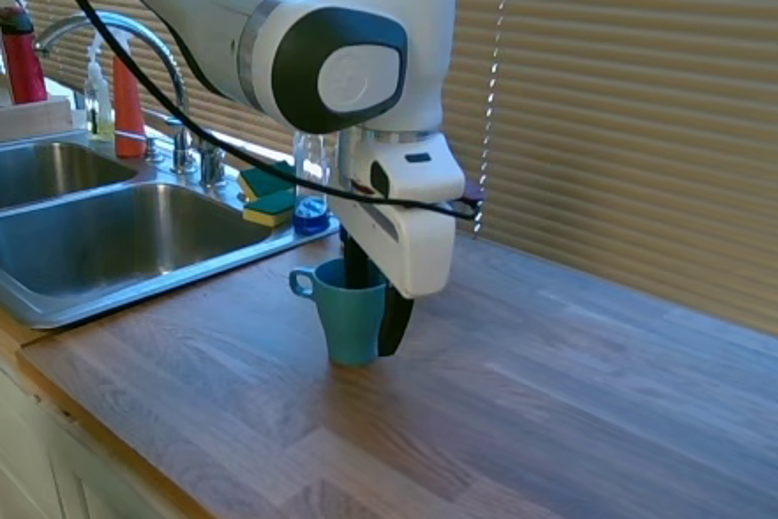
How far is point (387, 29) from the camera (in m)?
0.473
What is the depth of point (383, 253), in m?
0.598
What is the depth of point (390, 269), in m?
0.589
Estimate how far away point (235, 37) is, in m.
0.490
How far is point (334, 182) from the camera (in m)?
0.689
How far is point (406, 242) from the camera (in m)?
0.541
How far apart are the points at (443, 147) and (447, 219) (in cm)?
6.3
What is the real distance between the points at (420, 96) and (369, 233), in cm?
13.0
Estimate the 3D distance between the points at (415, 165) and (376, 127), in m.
0.045
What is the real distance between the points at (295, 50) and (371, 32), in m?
0.054
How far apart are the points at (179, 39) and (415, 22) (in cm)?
18.3
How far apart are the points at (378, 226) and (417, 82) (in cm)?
12.4
